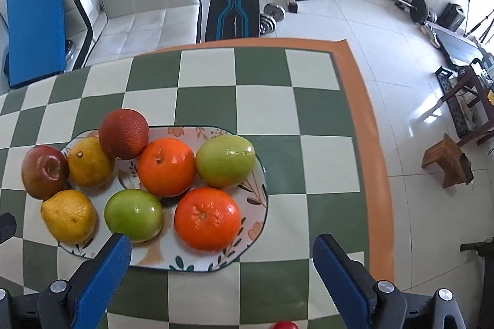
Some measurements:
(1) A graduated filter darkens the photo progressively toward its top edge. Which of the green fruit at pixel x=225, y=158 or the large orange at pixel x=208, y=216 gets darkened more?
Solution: the green fruit
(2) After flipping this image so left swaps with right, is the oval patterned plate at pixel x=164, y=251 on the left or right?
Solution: right
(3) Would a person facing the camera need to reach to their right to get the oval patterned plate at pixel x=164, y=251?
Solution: yes
